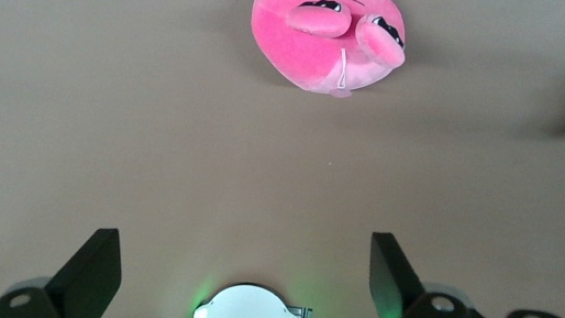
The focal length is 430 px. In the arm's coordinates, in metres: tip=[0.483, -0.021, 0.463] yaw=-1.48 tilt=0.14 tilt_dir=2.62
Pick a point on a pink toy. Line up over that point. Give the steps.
Pink toy: pixel (327, 26)
Going straight down, the gripper lands at: (291, 77)
Gap right in the picture ≈ 0.041 m
Gap up in the picture ≈ 0.077 m
Picture right, in the arm's axes = (cos(yaw), sin(yaw)) = (cos(-1.48), sin(-1.48)) = (0.091, -0.996)
Picture up, in the arm's axes = (-sin(yaw), cos(yaw)) = (0.996, 0.091)
Move = gap right × picture right + gap up × picture up = 0.041 × (0.091, -0.996) + 0.077 × (0.996, 0.091) = (0.080, -0.034) m
Target = tip + move = (0.483, -0.021) + (0.080, -0.034) = (0.563, -0.055) m
Distance to move = √(0.080² + (-0.034)²) = 0.087 m
Lined up already (within 0.02 m)? 0.087 ≥ 0.02, so no
